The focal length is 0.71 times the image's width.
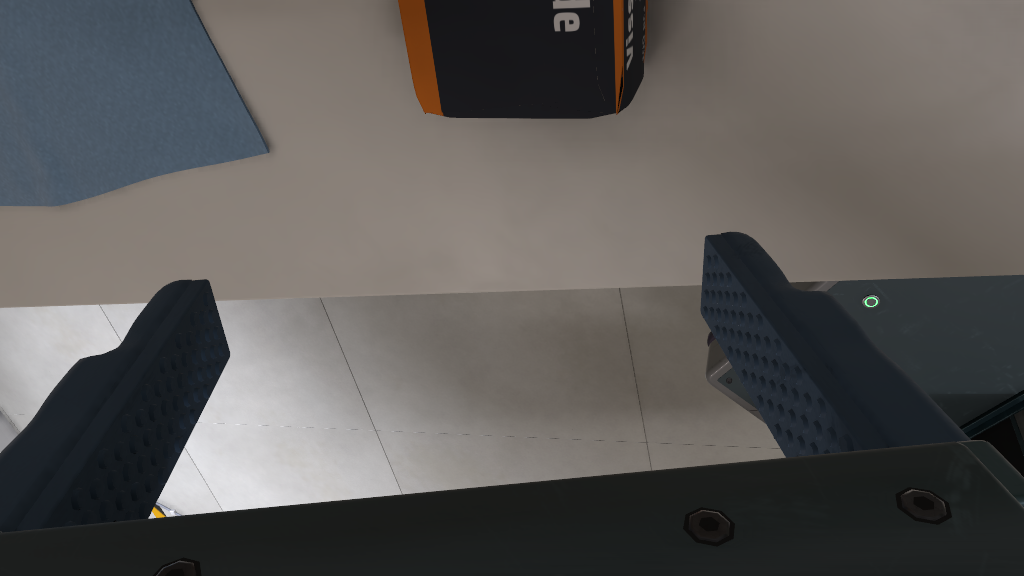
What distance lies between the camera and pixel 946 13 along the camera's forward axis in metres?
0.231

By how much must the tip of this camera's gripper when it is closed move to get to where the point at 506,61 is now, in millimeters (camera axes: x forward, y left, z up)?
(64, -9, 72)

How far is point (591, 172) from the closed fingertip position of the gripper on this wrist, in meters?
0.148

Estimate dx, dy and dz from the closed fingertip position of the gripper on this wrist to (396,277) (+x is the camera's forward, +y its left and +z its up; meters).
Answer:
(0.194, 0.045, 0.007)

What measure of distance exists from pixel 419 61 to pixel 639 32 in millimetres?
72

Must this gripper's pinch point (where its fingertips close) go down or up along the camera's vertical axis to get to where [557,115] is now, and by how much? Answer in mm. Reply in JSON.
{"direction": "up", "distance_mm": 57}

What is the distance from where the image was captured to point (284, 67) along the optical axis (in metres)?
0.312

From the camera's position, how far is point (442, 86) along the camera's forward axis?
0.783ft

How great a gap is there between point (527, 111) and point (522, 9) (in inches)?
1.24

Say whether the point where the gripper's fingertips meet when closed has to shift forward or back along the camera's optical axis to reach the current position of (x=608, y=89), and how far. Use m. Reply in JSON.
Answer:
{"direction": "forward", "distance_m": 0.060}

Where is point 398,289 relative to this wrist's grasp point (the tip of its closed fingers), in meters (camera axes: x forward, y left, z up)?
(0.198, 0.045, 0.001)

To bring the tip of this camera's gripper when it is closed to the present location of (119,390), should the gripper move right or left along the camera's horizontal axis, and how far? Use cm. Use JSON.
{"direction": "left", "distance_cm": 5.4}

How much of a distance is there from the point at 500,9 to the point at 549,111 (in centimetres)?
3.4

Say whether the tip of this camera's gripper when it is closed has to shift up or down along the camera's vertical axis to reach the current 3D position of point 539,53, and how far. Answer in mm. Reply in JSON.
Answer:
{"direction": "up", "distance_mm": 73}

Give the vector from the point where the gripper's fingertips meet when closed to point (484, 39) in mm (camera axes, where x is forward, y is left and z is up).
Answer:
(63, -2, 78)

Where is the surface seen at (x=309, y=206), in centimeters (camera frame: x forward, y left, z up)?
(34.9, 9.6, 3.9)

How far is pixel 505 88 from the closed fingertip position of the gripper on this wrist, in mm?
95

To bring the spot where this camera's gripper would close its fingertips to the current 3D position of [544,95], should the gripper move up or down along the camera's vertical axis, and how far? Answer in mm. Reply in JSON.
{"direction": "up", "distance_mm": 62}

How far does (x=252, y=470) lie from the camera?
210.0cm

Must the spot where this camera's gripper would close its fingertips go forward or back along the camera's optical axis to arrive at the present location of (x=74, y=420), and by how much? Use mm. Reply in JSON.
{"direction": "back", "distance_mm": 50}
